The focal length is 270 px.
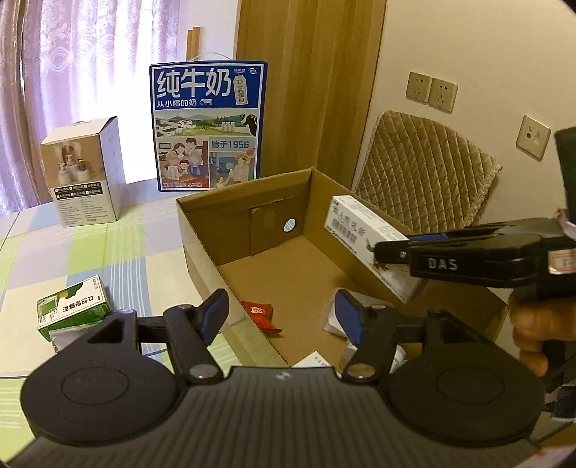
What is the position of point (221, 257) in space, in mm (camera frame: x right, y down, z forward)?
(-89, 40, 381)

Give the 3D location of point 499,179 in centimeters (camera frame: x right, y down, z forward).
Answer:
(55.9, -13.0, 52.0)

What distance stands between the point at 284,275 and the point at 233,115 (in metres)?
0.311

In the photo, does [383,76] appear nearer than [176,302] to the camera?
No

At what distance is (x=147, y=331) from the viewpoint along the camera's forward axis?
0.086m

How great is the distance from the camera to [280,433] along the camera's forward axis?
4.1 centimetres

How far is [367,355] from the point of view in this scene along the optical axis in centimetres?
6.7

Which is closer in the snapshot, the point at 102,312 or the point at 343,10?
the point at 102,312

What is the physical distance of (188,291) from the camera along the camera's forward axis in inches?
13.61

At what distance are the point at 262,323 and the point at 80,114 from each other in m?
1.350

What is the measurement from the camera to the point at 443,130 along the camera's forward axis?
0.589 metres

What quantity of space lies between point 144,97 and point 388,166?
44.88 inches

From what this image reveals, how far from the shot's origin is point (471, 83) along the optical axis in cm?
50.0

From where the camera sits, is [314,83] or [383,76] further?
[383,76]

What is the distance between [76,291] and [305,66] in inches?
28.01

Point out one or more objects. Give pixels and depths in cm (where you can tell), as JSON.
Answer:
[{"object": "green-and-white carton", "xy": [74, 306], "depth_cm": 25.4}, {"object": "white carton", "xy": [364, 234]}, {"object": "red packet", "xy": [260, 314]}, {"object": "checked desk", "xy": [108, 252], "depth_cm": 37.9}, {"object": "cardboard box", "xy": [202, 230]}]

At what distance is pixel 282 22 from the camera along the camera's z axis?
518 mm

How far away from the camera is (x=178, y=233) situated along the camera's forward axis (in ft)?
1.443
